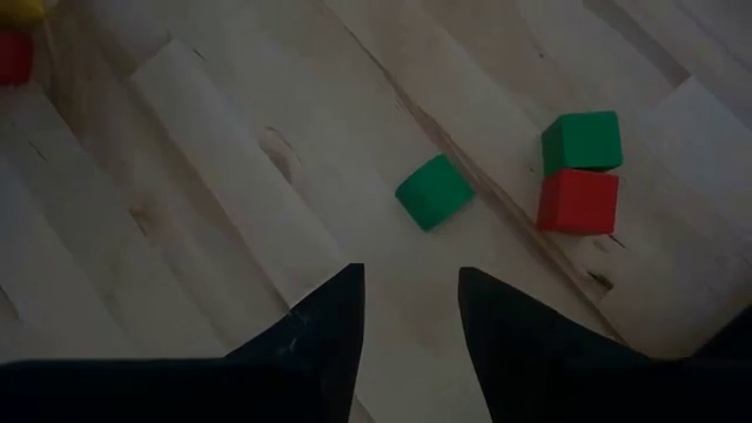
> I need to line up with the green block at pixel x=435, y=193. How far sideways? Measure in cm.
right 2.1
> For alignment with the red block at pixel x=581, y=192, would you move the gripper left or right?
right
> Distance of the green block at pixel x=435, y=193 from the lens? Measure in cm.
21.5
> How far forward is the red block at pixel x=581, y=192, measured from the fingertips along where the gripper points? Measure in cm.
9.3
